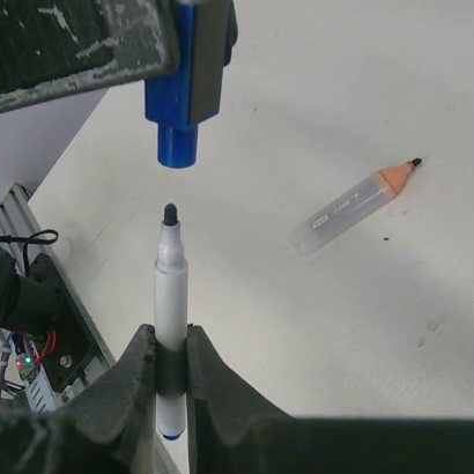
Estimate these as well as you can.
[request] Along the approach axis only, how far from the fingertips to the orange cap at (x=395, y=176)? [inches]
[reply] 6.7 in.
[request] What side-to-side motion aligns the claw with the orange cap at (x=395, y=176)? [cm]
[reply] 15.2 cm right.
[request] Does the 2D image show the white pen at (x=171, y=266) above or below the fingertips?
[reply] Above.
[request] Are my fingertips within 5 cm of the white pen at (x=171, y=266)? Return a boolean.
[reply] True
